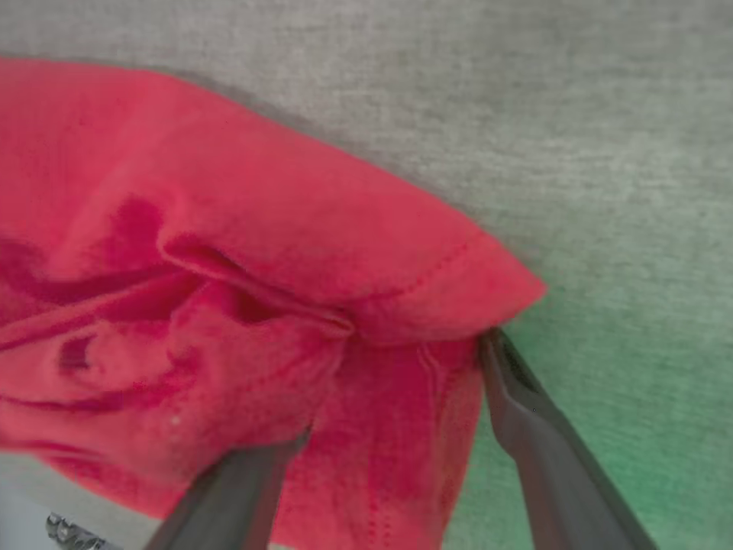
Need depth of the spot at pixel (650, 199) from the camera. 6.8 cm.
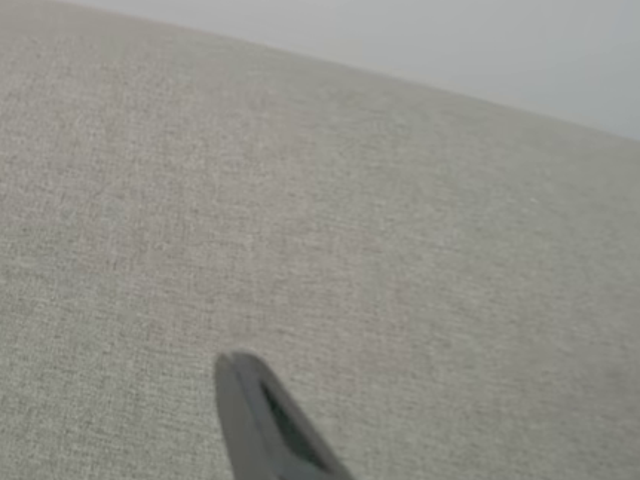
Need depth of the spot at pixel (131, 222) from the camera. 27.7 cm.
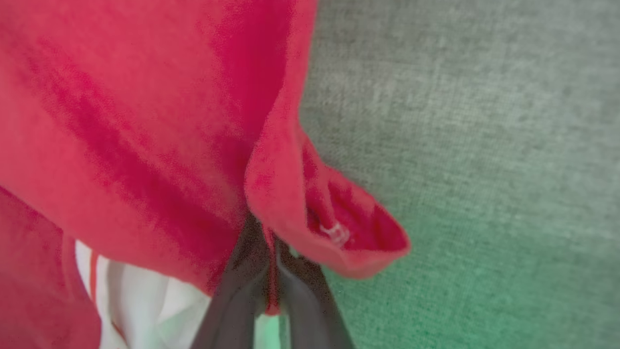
Need depth of the spot at pixel (552, 15) from the camera. 7.0 cm.
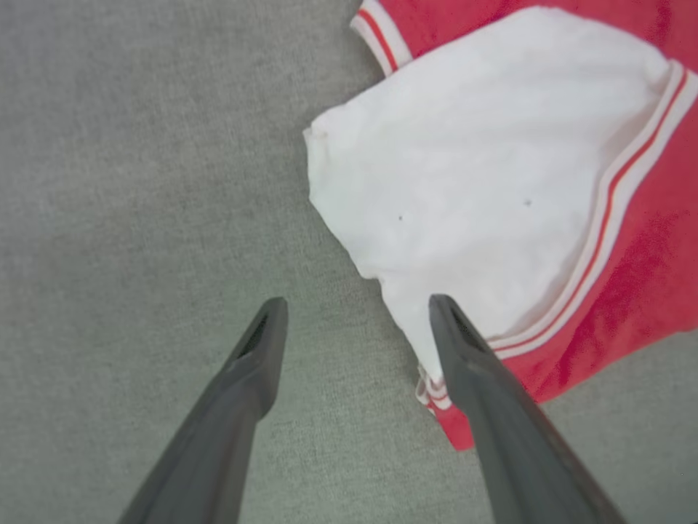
Need depth of the spot at pixel (183, 210) from the camera. 15.3 cm.
